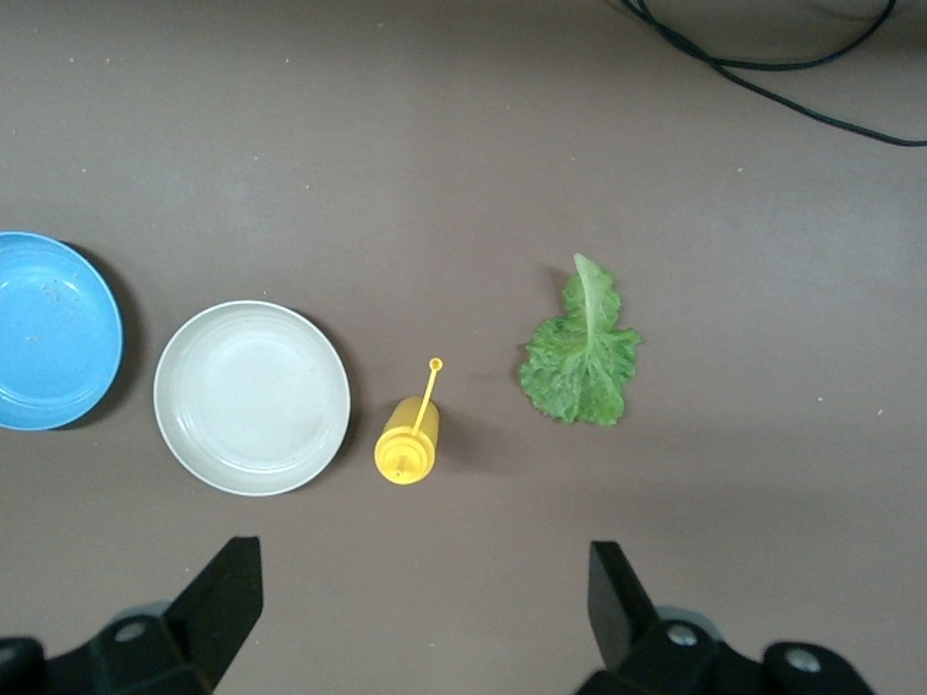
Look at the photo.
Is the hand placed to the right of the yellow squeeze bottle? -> yes
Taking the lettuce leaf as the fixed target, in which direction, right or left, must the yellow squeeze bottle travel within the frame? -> right
